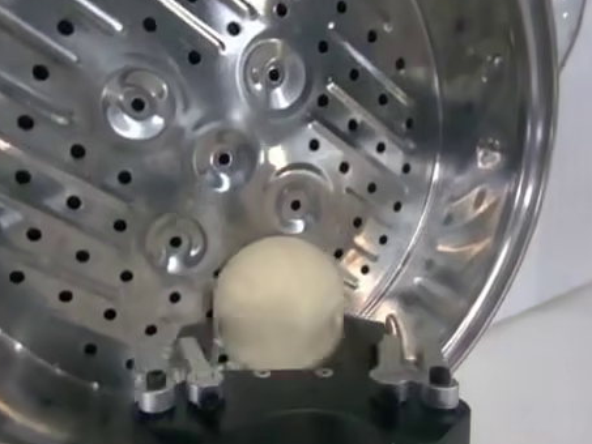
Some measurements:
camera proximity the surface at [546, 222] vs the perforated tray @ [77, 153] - The perforated tray @ [77, 153].
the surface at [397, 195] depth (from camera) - 28.1 centimeters.
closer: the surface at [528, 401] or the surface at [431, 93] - The surface at [431, 93].
